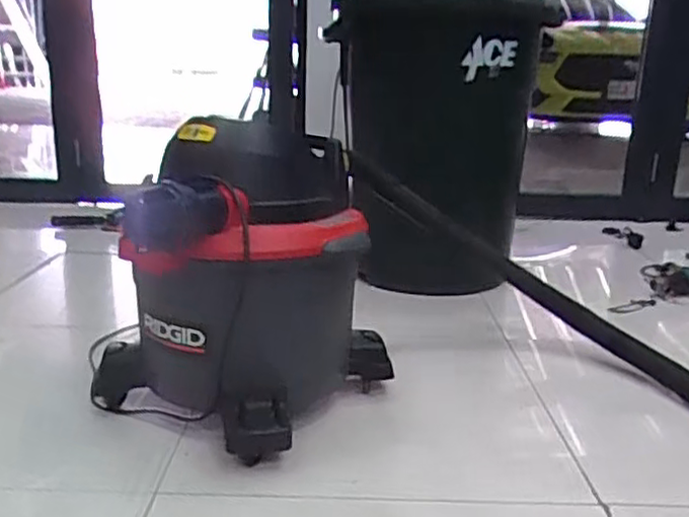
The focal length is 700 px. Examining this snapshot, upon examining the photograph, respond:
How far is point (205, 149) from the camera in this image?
43.30 inches

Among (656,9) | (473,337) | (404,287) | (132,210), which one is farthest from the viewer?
(656,9)

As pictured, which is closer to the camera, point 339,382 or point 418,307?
point 339,382

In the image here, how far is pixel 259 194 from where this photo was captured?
1.231 metres

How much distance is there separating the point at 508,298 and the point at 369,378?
589mm

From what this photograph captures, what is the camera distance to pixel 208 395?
1061mm

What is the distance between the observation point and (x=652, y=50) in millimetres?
2584

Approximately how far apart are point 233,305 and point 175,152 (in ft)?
0.937

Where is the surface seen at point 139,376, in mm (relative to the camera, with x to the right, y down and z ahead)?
(-327, 188, 1120)

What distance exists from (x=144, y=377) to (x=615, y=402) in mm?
808

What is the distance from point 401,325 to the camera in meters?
1.570

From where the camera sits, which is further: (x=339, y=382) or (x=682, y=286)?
(x=682, y=286)

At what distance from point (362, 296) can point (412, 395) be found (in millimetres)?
563

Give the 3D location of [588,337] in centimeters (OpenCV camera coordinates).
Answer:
(47.8, 15.4, 137.9)

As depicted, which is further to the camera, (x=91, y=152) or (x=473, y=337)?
(x=91, y=152)

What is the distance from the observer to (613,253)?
2.254 metres

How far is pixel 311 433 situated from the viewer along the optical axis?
110.4cm

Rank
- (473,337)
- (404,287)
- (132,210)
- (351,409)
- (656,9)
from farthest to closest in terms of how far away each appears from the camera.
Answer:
(656,9)
(404,287)
(473,337)
(351,409)
(132,210)

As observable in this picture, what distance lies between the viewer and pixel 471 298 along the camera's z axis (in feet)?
5.701

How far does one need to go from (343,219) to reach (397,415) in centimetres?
36.1

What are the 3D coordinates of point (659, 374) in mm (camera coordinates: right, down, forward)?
(581, 214, 1299)

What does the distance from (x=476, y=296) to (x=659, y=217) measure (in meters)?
1.149

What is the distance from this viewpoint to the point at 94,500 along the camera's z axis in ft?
3.114
